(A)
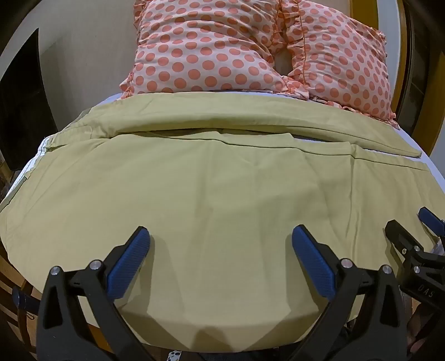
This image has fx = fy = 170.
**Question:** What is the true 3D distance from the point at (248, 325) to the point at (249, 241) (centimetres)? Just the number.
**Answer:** 5.2

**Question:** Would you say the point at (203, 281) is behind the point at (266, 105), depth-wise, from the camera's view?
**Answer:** no

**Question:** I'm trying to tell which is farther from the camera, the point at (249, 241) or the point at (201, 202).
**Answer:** point at (201, 202)

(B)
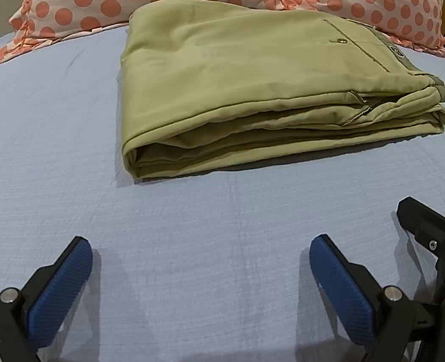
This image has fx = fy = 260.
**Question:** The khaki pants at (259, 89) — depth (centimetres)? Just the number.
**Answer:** 13.7

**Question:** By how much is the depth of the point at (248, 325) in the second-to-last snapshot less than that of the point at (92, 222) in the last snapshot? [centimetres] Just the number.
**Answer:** 5.5

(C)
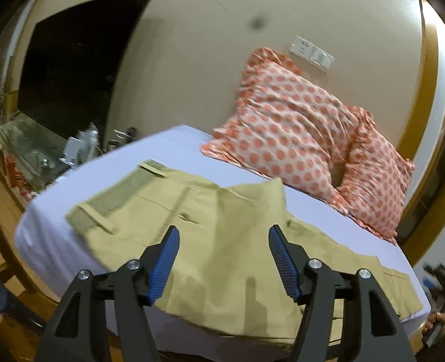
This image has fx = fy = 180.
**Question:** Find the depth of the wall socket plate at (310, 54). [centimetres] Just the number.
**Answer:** 46.9

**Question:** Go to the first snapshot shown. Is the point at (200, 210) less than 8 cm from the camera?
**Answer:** no

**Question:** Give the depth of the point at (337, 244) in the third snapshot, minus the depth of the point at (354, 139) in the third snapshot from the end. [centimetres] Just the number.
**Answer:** 10.9

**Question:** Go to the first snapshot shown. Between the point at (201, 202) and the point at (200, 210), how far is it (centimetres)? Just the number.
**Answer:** 0.7

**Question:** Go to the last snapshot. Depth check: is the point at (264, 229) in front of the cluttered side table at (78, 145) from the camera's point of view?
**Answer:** yes

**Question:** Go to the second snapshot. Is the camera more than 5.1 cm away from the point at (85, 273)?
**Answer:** yes

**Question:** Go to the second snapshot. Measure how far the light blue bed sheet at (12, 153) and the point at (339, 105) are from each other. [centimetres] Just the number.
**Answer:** 22.5

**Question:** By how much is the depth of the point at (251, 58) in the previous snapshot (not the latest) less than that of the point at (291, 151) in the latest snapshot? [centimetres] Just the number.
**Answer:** 28.1

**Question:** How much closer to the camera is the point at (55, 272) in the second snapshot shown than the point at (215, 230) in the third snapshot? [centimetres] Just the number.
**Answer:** 12.8

